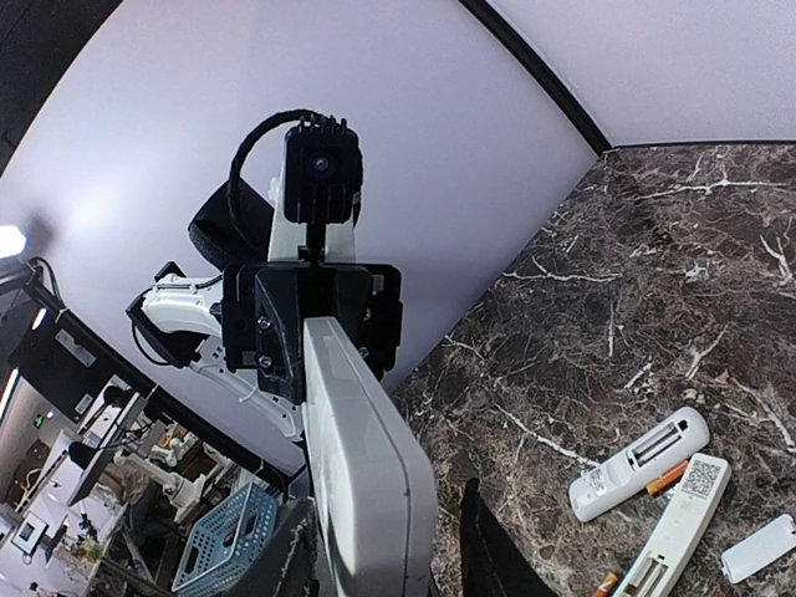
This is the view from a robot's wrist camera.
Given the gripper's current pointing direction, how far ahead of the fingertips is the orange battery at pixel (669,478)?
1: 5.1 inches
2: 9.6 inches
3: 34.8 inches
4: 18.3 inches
1
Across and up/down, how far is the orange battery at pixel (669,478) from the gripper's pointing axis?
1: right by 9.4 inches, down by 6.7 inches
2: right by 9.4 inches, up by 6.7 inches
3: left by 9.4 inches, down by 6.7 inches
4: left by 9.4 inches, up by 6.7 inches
1
